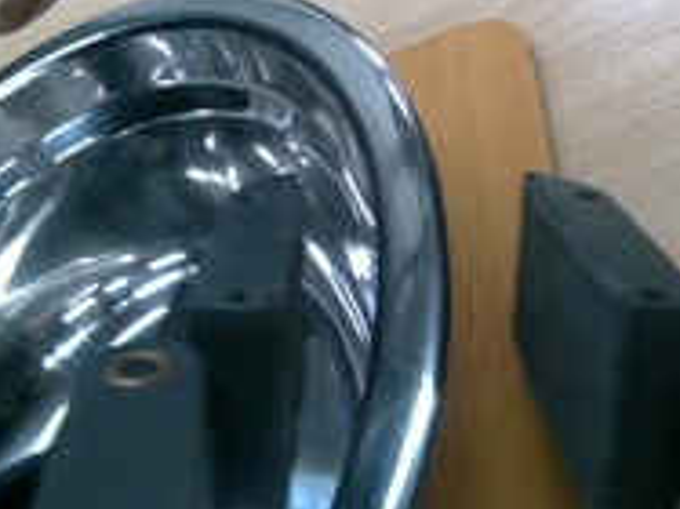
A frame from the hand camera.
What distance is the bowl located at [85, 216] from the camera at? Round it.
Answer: 0.17 meters
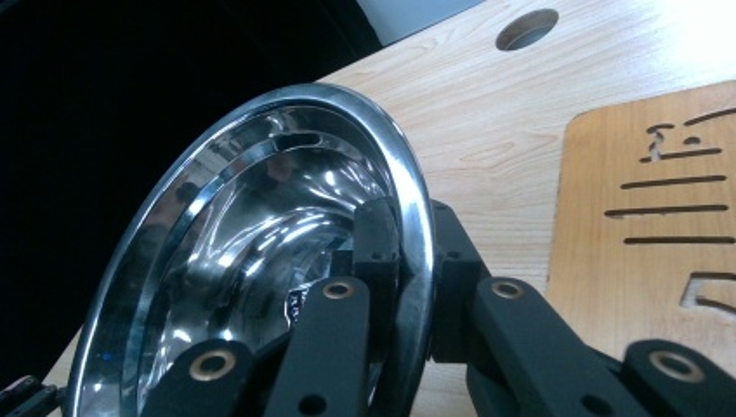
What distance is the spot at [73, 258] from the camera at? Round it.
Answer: 0.92 meters
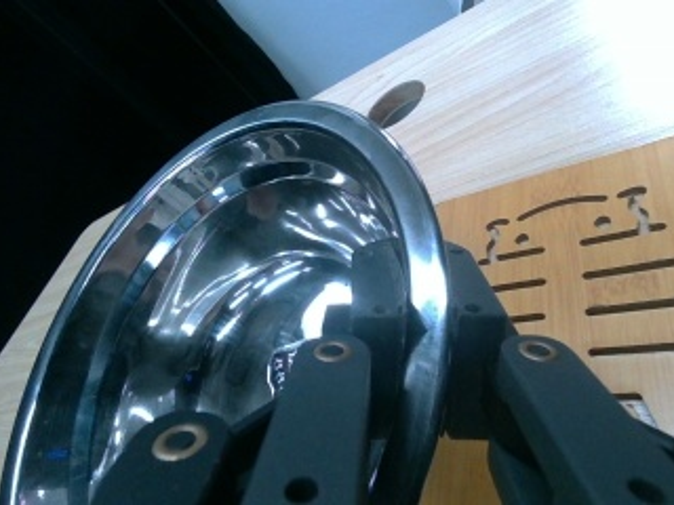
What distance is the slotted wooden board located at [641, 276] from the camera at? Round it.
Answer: 0.15 meters
